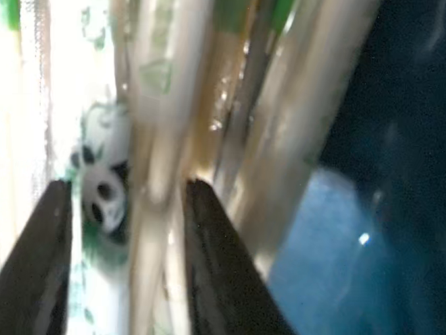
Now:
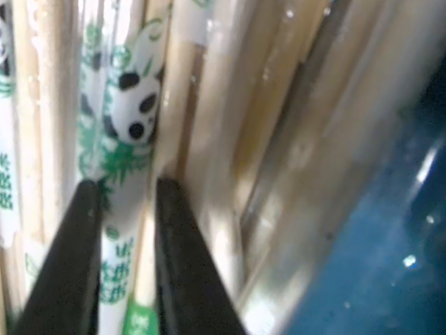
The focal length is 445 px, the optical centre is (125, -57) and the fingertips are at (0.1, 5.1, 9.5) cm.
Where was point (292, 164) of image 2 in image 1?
[230, 203]
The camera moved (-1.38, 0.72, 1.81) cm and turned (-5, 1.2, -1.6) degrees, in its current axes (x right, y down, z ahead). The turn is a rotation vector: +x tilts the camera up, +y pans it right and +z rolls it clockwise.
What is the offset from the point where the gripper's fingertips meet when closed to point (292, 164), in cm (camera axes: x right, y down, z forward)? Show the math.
Match in image 1: (230, 203)
Lens distortion: small
Without the rotation = (230, 203) rotated by (5, -1.2, 1.6) degrees = (209, 155)
Disparity in x = 209 - 292 = -83 px
Pixels from centre = 209 - 125 = 84 px
Depth = (focal length × move right - pixels from centre × move ahead) / disparity = (445 × (-1.38) - 84 × 1.81) / (-83) = (-614.1 - 152.04) / (-83) = -766.14 / (-83) = 9.2 cm
Right of the camera ≈ 3.5 cm
Down from the camera ≈ 4.3 cm
Offset = (right, down, depth) - fingertips = (3.5, 4.3, 9.2) - (0.1, 5.1, 9.5) = (3.4, -0.8, -0.3) cm
If I closed now, would that point be between the fingertips? maybe
